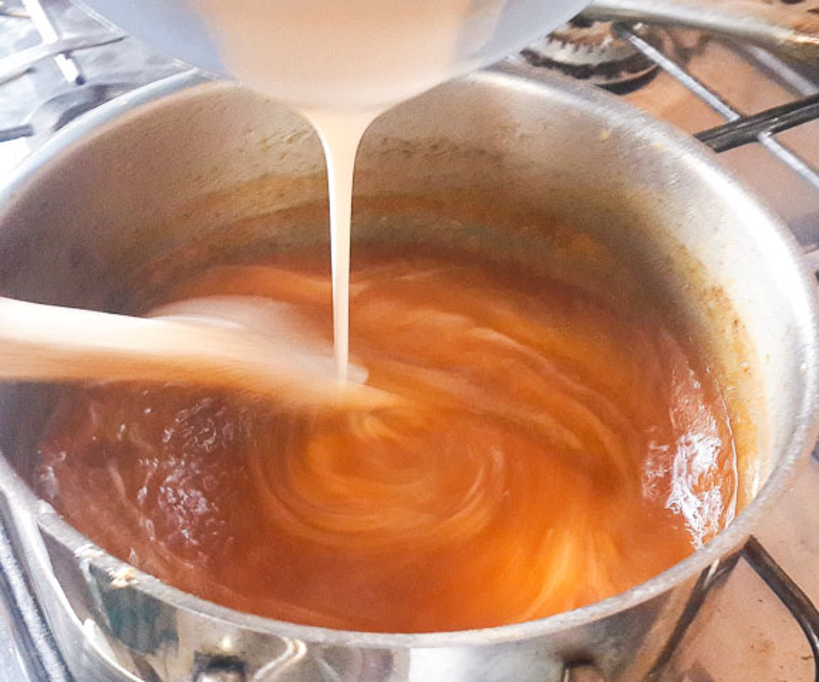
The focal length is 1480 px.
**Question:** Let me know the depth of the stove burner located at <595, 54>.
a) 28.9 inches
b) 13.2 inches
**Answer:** a)

